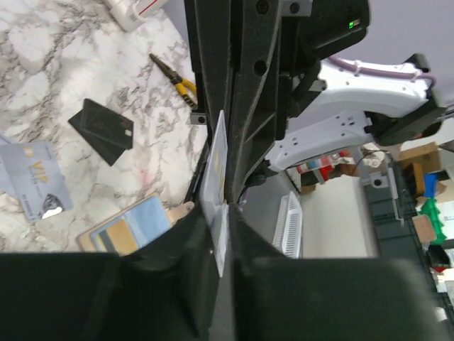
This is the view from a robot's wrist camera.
> Does the end effector need a leftward or rightward shift to align with the black card near (101, 122)?
Left.
> Current distance from fingertips to the pale blue-silver credit card near (30, 163)?
28.2 cm.
> Along the approach direction, how far must the gripper still advance to reach the black card near (101, 122)?
24.8 cm.
